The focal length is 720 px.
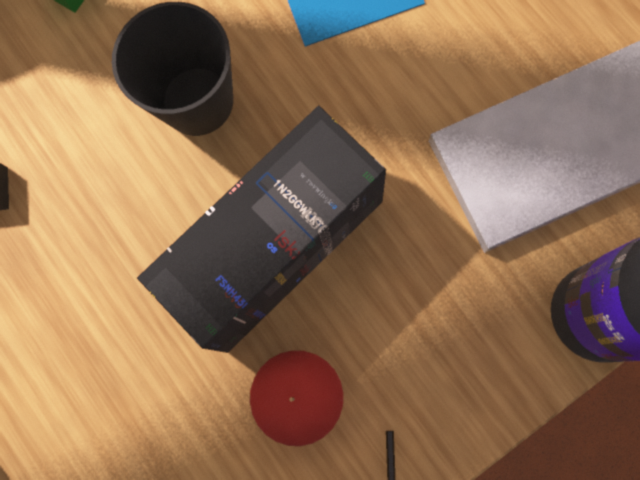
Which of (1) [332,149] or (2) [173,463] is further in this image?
(2) [173,463]

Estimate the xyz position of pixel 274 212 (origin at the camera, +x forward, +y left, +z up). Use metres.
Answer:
(0.485, 0.031, 0.019)

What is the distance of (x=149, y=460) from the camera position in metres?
0.552

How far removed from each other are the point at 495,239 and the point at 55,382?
0.361 meters

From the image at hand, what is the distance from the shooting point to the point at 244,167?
23.30 inches

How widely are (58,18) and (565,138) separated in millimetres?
439

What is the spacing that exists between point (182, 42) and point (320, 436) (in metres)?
0.321

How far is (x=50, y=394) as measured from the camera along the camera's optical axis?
56.6 centimetres

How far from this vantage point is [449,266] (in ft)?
1.860

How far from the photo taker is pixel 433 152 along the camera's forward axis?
0.585 m

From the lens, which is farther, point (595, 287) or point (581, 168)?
point (581, 168)

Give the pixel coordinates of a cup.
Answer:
(176, 66)

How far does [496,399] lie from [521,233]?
0.128 meters

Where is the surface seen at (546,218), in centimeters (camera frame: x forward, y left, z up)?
(54.9, -17.3, 1.6)

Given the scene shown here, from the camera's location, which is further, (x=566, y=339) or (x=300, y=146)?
(x=566, y=339)

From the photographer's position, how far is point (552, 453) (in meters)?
1.192

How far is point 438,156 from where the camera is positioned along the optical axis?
57.5cm

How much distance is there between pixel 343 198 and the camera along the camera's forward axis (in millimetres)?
484
